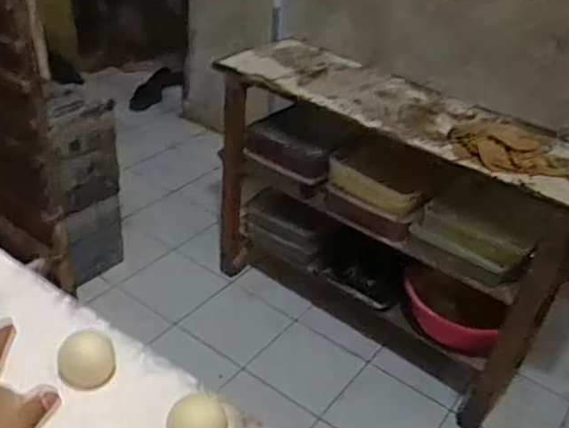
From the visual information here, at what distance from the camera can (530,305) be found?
1.50 metres

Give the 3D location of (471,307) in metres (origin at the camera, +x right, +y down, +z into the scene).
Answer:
(0.515, 0.259, 1.617)

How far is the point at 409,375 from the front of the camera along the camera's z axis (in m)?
1.88

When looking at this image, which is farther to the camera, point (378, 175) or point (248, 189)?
point (248, 189)

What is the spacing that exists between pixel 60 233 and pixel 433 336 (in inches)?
45.19

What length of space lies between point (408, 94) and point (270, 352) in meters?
0.88

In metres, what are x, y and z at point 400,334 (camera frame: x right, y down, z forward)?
(0.363, 0.376, 1.813)

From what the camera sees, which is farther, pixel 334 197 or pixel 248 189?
pixel 248 189

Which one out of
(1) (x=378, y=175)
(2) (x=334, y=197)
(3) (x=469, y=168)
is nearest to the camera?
(3) (x=469, y=168)

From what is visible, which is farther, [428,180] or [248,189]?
[248,189]

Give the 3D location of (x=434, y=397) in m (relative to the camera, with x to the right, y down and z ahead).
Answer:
(0.474, 0.580, 1.823)

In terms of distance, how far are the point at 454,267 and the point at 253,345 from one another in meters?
0.76

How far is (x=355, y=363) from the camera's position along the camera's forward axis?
1.89 meters

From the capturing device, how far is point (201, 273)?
2167 millimetres

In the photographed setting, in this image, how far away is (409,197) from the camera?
1.58 meters

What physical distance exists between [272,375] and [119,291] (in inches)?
26.45

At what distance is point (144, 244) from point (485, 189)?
127.1 centimetres

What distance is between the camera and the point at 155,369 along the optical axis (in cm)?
48.5

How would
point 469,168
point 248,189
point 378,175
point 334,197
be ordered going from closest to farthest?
point 469,168
point 378,175
point 334,197
point 248,189

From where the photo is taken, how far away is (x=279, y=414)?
5.934ft

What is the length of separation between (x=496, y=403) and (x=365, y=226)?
678 mm

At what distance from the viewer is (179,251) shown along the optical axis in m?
2.21

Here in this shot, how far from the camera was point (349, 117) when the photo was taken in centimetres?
159.2
